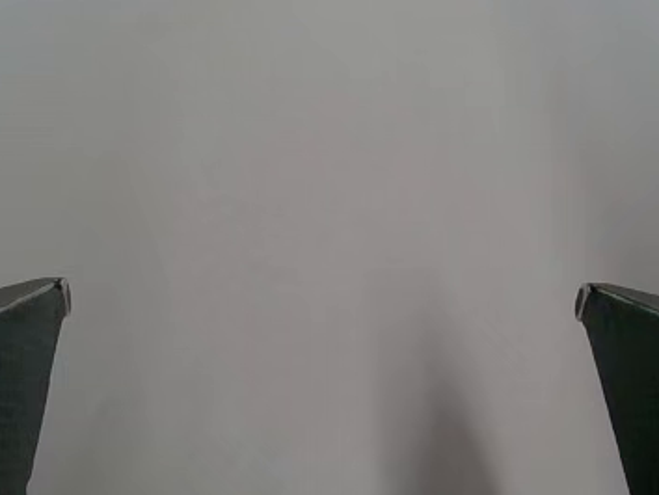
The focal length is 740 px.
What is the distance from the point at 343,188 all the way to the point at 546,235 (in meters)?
0.04

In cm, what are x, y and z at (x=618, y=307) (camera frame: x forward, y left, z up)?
(9.2, -3.6, -0.8)

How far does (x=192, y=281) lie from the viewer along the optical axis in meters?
0.13

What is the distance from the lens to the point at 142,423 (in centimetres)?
11.0

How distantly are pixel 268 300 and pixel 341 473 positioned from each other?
0.03 meters

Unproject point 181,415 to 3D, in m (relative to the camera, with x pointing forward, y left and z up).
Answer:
(0.113, 0.023, -0.027)

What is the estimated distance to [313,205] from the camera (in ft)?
0.49

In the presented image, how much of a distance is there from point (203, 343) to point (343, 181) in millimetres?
50

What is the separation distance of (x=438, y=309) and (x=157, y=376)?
5.5 centimetres

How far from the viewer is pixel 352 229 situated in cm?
14.8

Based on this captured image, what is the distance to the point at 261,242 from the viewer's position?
5.48 inches

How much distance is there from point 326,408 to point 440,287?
3.7 cm

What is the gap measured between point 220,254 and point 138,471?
0.04 meters

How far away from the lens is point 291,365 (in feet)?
0.41

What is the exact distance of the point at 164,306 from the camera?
12.4 centimetres

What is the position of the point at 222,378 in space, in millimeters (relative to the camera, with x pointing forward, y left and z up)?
(120, 18, -22)

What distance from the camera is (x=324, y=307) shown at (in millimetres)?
134

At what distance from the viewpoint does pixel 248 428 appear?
0.12 m
